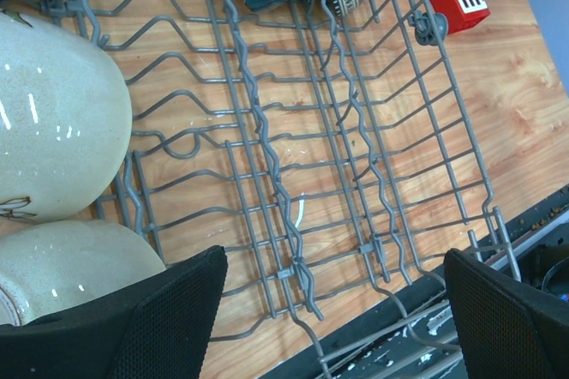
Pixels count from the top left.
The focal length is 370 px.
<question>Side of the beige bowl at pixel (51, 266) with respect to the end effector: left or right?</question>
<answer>In this image, the beige bowl at pixel (51, 266) sits on the gripper's left.</answer>
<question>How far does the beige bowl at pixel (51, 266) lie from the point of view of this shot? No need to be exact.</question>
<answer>The camera is separated from the beige bowl at pixel (51, 266) by 7in.</answer>
